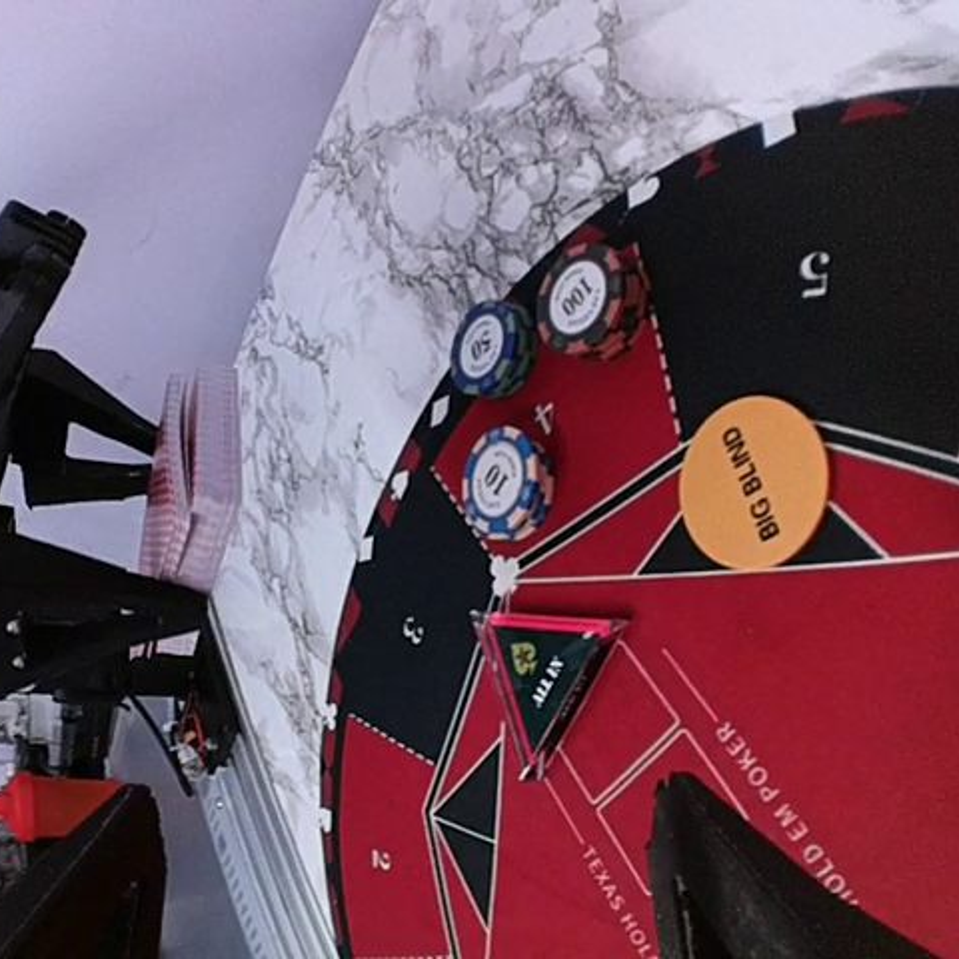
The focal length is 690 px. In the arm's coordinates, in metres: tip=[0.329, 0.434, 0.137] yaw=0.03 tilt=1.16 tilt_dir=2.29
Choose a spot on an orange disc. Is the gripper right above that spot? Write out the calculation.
Orange disc: pixel (758, 470)
Going straight down, the gripper lands at: (773, 744)
Offset right in the image ≈ 0.007 m, after correcting for the viewing angle (in raw pixels, the point is left of the landing spot)
Offset up in the image ≈ 0.075 m
Image right, in the arm's axes = (cos(yaw), sin(yaw)) = (cos(0.03), sin(0.03)) = (1.000, 0.030)
Image up, in the arm's axes = (-sin(yaw), cos(yaw)) = (-0.030, 1.000)
Move = offset right × image right + offset up × image up = 0.007 × (1.000, 0.030) + 0.075 × (-0.030, 1.000) = (0.005, 0.075) m
Goal = tip + move = (0.329, 0.434) + (0.005, 0.075) = (0.334, 0.509) m
Distance to move = √(0.005² + 0.075²) = 0.075 m
Lined up (within 0.02 m)? 0.075 ≥ 0.02, so no
